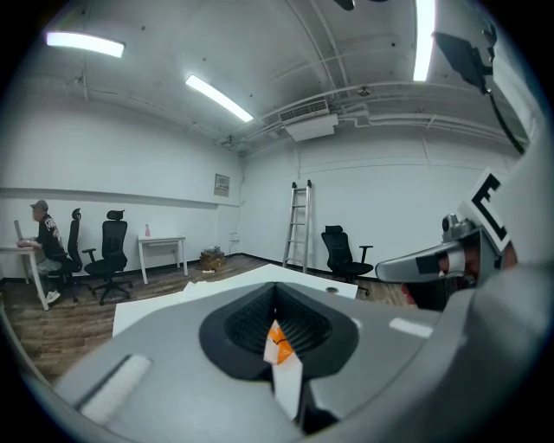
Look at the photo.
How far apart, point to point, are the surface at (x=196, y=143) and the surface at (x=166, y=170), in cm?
Approx. 86.4cm

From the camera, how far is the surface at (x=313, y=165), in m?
Approx. 2.327m

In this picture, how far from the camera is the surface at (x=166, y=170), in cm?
Approx. 185.6cm

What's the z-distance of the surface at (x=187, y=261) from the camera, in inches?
Approx. 90.4in

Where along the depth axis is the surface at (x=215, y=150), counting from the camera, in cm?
Approx. 262.8cm

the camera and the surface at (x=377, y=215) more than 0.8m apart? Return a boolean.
True

